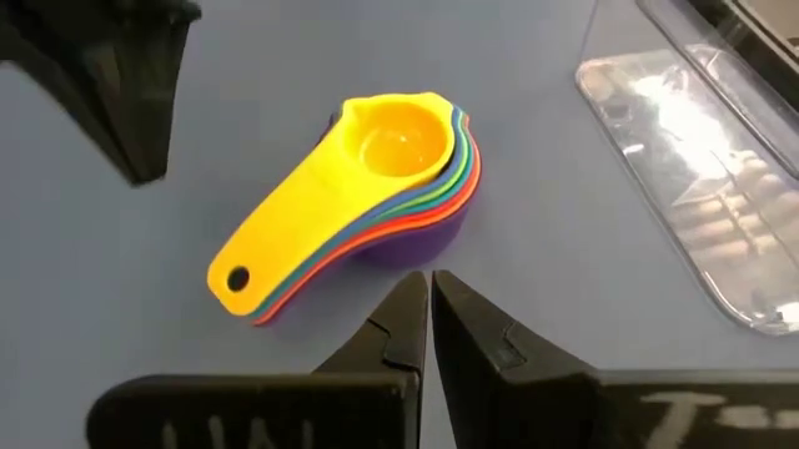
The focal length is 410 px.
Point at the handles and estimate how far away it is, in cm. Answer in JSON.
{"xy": [256, 273], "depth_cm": 17.1}
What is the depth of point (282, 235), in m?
0.18
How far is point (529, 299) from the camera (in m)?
0.23
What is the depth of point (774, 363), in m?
0.21
